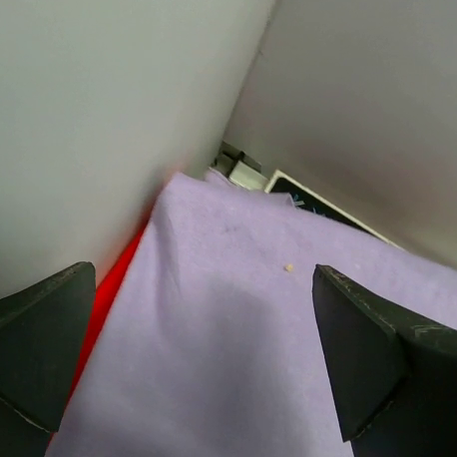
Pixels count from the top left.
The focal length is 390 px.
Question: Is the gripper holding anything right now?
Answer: No, nothing between the jaws

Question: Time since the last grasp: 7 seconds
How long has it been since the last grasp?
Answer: 7 seconds

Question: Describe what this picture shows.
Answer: A gripper's two dark jaws are over a light purple cloth, with a strip of red along its left edge, pale grey surfaces behind it and a black, light-edged object partly hidden at the back.

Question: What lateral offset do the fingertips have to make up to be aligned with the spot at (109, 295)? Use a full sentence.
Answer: The left/right gap between the gripper fingers and the spot at (109, 295) measures 5.1 centimeters to the left.

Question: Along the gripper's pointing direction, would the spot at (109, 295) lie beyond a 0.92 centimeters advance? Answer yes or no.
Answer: Yes.

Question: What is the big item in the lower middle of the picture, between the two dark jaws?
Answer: A light purple cloth

